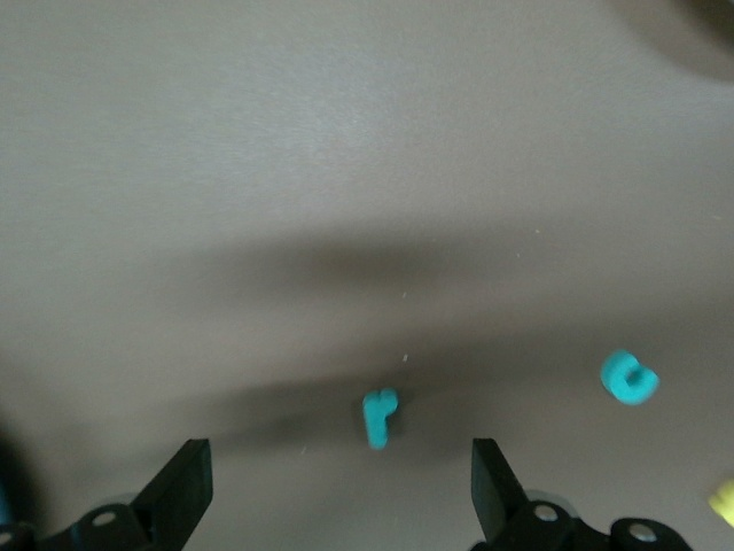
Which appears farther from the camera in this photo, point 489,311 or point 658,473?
point 658,473

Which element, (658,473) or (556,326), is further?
(658,473)

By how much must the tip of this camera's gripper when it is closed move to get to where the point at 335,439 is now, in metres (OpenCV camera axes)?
(-0.007, 0.017, 0.057)

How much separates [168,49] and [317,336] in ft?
0.455

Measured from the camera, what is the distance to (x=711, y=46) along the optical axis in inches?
7.88

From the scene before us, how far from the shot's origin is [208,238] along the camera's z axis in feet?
0.651

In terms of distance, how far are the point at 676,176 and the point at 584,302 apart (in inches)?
2.88

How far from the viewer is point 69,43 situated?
18.0 centimetres

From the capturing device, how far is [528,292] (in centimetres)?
21.5

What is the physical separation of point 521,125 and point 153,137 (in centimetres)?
16.2

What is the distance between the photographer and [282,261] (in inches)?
7.99

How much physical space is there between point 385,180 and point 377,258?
0.036 metres

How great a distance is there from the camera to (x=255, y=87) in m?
0.188

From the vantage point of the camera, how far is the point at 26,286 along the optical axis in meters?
0.196

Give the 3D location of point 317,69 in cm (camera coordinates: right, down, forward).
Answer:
(-2.3, -9.0, 18.9)

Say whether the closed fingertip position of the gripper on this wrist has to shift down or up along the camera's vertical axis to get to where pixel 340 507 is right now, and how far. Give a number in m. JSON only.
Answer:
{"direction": "down", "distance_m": 0.055}

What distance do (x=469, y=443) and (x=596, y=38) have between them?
200mm

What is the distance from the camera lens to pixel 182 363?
0.682 feet

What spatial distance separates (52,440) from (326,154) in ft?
0.612

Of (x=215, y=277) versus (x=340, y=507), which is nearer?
(x=215, y=277)

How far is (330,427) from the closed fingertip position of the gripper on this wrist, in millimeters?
57

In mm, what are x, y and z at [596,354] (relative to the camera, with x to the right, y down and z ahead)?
(115, 37, 224)

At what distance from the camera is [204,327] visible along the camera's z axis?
0.675 ft

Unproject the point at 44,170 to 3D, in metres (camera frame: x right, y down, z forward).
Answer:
(-0.139, -0.047, 0.188)

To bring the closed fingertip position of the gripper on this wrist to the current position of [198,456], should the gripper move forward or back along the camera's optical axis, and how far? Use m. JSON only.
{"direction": "back", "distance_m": 0.025}
